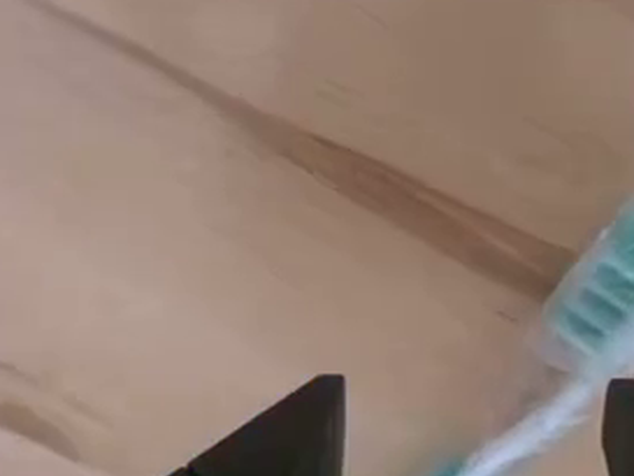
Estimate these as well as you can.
point (42, 96) z distance from camera (inches) = 6.2
point (1, 372) z distance from camera (inches) = 7.0
point (591, 265) z distance from camera (inches) = 5.5
point (200, 121) z distance from camera (inches) = 6.0
